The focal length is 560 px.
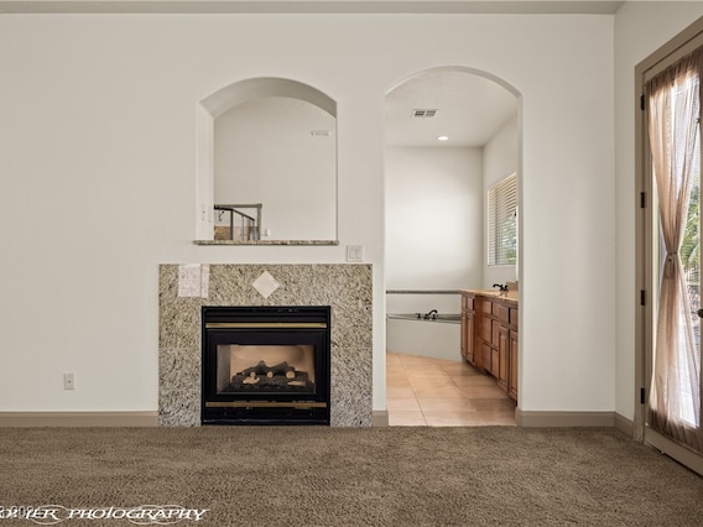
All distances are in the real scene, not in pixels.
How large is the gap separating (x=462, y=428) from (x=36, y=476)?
2533 mm

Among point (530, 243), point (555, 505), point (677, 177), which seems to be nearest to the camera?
point (555, 505)

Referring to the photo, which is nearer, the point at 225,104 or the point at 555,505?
the point at 555,505

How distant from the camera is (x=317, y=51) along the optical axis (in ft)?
12.7

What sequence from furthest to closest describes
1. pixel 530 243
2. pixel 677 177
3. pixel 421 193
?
pixel 421 193 > pixel 530 243 > pixel 677 177

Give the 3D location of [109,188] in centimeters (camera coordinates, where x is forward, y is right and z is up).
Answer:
(389, -167, 52)

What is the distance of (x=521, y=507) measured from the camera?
250 cm

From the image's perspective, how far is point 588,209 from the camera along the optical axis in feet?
12.5

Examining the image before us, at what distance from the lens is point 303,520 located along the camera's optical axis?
2.40 meters

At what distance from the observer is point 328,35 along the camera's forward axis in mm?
3868

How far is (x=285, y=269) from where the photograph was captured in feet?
12.7

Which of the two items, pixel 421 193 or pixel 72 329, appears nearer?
pixel 72 329

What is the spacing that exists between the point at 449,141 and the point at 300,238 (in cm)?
250

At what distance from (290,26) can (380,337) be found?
7.37 feet

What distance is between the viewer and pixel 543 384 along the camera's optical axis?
3811 mm

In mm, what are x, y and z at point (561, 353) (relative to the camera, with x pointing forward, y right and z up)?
(3804, 1453, -622)

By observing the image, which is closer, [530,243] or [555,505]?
[555,505]

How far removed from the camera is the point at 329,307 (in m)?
3.85

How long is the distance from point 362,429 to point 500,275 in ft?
13.2

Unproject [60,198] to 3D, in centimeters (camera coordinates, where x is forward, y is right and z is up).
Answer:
(391, -201, 45)

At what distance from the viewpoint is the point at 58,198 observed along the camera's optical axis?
154 inches

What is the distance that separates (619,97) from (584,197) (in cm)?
71

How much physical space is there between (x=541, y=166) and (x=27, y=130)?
3.57 m
